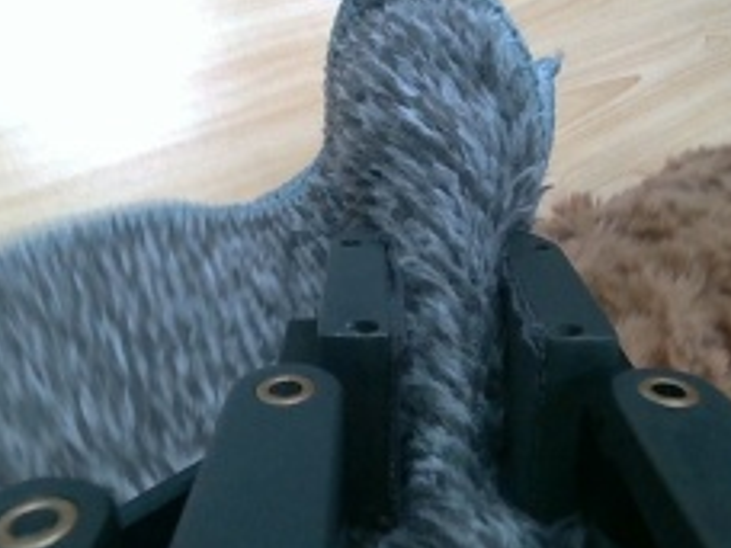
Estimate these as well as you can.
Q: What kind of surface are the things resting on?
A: A light wood-grain surface
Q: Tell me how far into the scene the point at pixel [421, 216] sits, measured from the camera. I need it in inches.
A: 4.0
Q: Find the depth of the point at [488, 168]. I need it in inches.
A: 4.1
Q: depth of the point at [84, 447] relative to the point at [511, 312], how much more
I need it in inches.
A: 1.0
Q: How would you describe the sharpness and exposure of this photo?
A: The photo is soft and low in detail, with a washed-out bright patch at the upper left.
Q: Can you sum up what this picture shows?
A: A dark gripper's jaws are on either side of part of a grey, furry item, with something brown and fluffy off to the right.
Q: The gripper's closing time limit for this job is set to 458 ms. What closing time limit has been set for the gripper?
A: 458 ms
